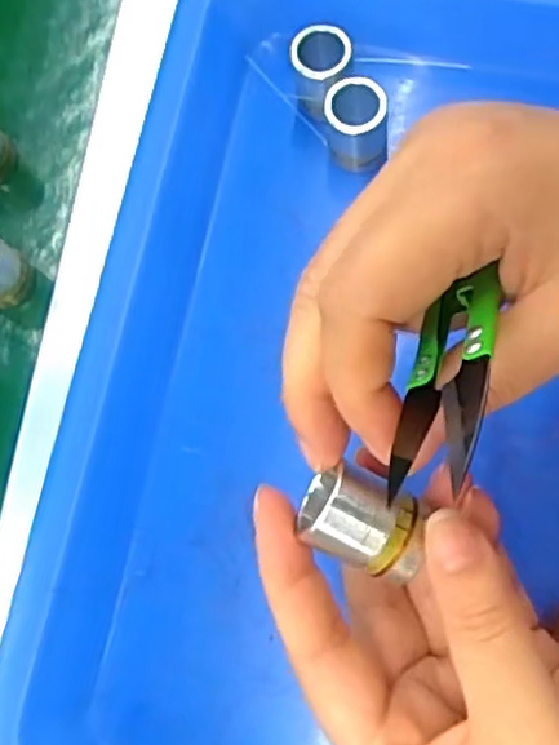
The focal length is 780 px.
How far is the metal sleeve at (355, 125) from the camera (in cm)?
29.4
